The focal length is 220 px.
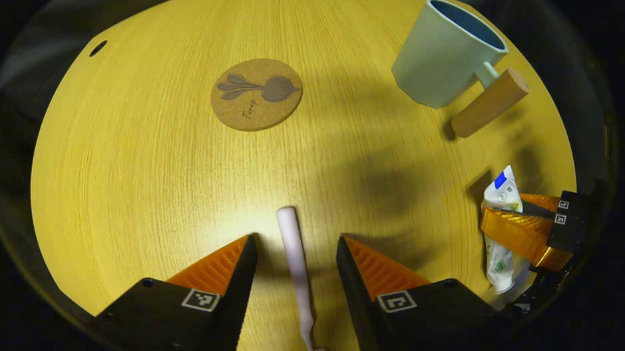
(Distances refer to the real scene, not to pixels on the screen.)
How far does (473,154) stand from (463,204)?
2.25 inches

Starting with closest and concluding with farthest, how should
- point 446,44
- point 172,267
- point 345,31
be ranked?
1. point 446,44
2. point 172,267
3. point 345,31

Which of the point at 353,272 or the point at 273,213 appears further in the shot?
the point at 273,213

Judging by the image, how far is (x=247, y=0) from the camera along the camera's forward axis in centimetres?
20.5

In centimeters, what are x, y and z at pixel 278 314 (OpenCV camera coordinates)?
(-2.4, 12.8, 13.5)

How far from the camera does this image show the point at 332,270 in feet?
0.48

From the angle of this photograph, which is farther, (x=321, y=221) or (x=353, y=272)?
(x=321, y=221)

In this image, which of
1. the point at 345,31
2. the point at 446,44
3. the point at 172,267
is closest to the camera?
the point at 446,44

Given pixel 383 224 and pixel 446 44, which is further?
pixel 383 224

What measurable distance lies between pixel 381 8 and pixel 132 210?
0.42 metres

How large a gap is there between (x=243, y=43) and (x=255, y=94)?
0.09m

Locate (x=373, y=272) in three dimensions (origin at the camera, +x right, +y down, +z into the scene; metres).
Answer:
(0.034, 0.061, 0.103)

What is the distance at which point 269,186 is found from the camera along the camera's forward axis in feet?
0.50

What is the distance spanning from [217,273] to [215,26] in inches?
11.85

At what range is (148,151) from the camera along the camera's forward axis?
0.15 m

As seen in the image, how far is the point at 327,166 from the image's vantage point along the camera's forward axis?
15.8 cm

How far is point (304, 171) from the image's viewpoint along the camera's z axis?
15.6 cm

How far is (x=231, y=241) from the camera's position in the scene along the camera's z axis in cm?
14.5

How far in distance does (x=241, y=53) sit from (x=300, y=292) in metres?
0.25

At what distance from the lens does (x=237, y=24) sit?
7.41 inches

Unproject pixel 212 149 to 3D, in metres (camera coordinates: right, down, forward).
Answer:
(-0.081, -0.023, 0.159)

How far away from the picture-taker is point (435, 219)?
0.15m

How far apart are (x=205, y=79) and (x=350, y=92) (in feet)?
0.46
